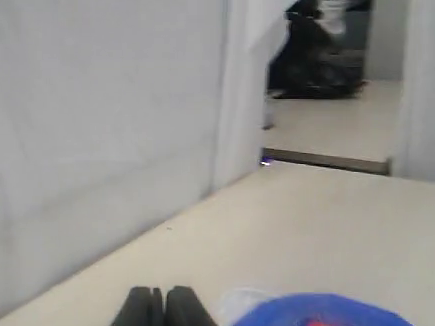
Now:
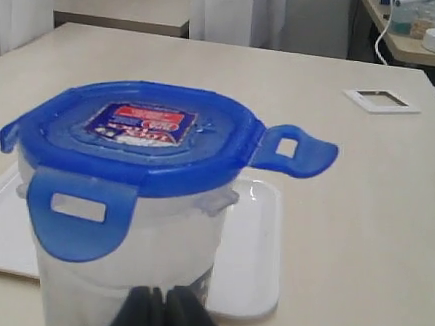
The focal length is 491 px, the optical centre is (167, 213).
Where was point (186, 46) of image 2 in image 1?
[387, 185]
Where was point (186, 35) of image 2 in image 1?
[388, 172]
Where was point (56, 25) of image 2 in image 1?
[263, 162]
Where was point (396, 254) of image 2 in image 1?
out of view
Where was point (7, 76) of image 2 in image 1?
[217, 214]
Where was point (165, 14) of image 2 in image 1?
[368, 148]
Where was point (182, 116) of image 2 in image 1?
out of view
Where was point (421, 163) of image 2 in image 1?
out of view
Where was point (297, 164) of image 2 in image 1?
out of view
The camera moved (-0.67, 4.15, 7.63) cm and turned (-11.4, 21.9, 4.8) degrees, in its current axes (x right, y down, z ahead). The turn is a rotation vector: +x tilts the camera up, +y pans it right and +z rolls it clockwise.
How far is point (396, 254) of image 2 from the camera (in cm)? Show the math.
Same point in image 1: out of view, so can't triangulate
Depth by eye ≈ 40.8 cm
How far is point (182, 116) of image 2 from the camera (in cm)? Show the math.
Same point in image 1: out of view, so can't triangulate
Depth by eye ≈ 18.6 cm
